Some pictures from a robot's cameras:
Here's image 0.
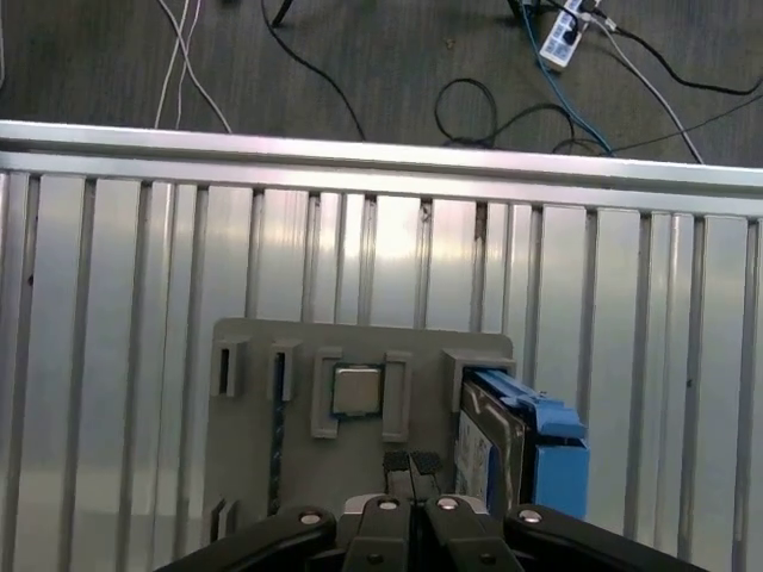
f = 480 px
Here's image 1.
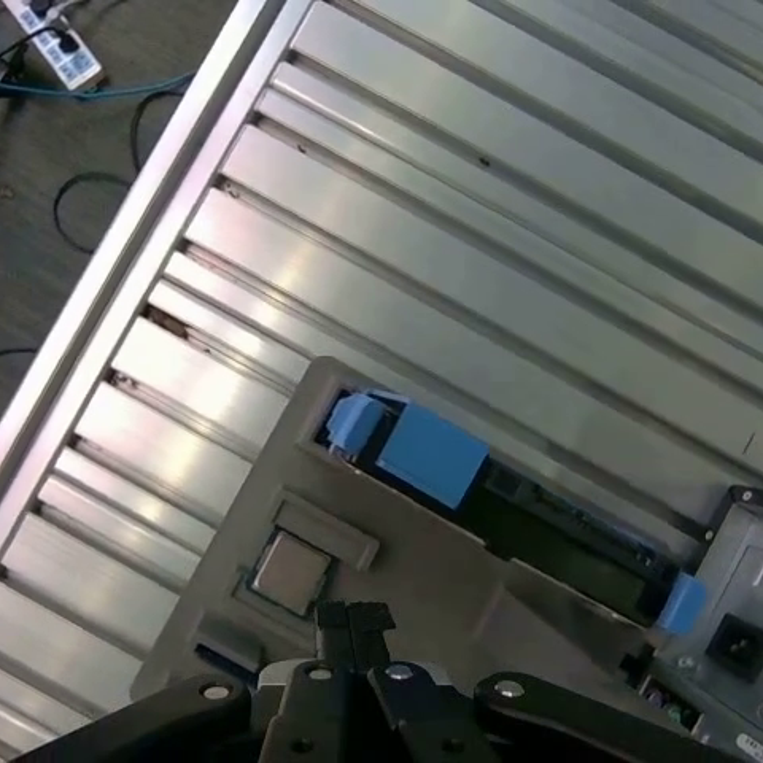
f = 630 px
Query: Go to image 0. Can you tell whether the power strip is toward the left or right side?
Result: Right
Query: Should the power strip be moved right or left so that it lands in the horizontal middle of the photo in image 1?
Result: Right
